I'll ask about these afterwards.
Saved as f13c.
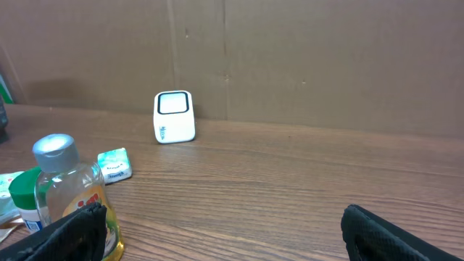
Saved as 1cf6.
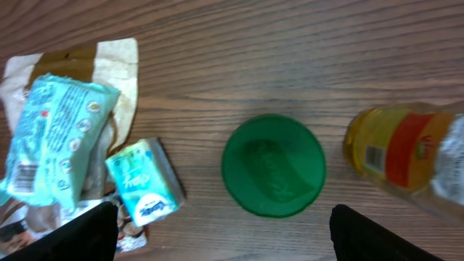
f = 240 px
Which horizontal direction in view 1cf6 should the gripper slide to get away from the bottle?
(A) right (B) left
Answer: (B)
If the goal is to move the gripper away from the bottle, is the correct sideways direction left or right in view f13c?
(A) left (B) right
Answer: (B)
